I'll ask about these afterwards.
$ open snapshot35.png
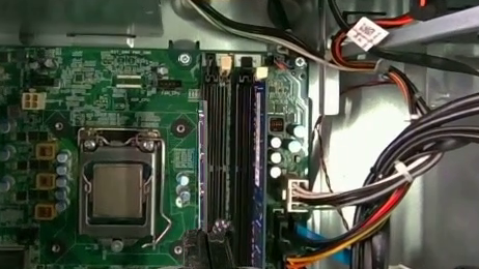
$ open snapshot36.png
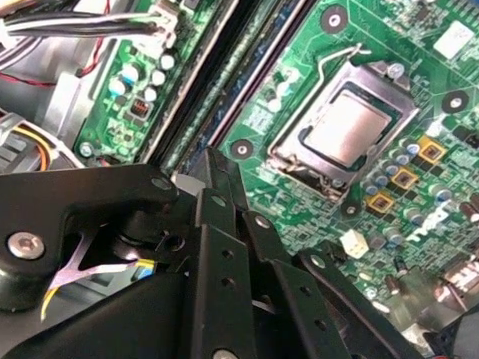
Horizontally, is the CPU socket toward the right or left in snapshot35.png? left
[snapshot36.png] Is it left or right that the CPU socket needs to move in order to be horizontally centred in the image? left
